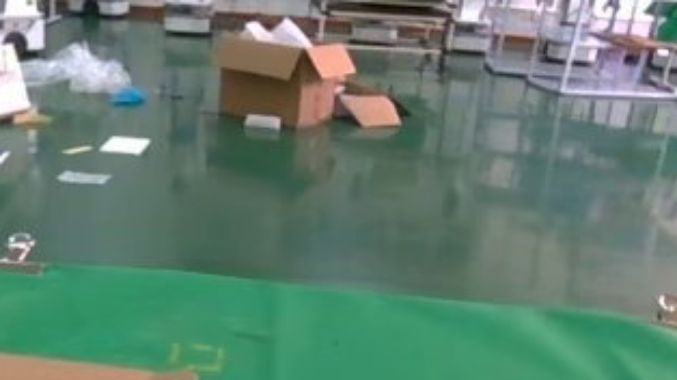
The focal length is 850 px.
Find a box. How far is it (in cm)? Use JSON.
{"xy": [281, 80], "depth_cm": 401.5}
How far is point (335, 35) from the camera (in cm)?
563.3
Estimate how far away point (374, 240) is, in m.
2.95
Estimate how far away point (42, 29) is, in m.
5.20
